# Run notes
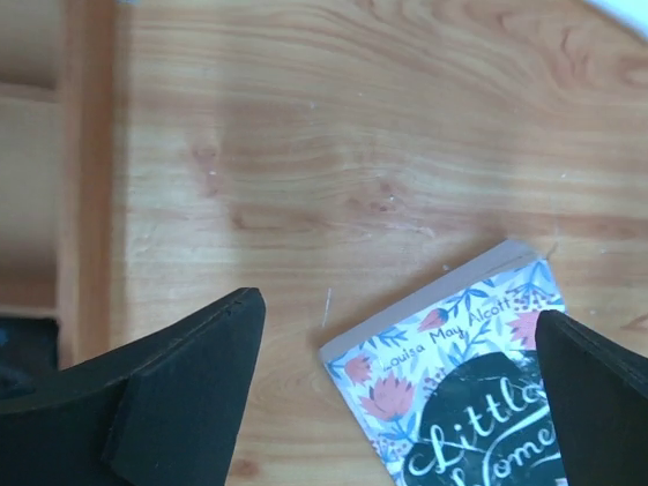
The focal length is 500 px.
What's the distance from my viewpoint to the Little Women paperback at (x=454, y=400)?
~10.6 in
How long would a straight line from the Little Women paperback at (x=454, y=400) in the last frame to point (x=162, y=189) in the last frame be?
~7.4 in
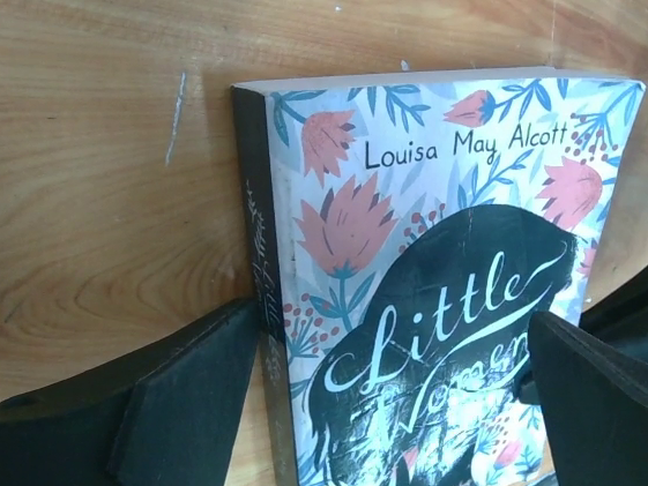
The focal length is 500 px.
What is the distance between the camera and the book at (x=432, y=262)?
~6.0 in
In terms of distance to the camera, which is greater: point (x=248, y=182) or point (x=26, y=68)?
point (x=248, y=182)
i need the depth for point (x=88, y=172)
~4.8 in
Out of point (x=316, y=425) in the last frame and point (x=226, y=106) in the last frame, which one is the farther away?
point (x=316, y=425) in the last frame
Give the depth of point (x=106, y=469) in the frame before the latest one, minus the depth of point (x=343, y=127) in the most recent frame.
-1.6 in
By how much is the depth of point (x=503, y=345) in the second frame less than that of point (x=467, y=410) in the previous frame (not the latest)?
3.3 in
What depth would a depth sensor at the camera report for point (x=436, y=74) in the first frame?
~10.3 in
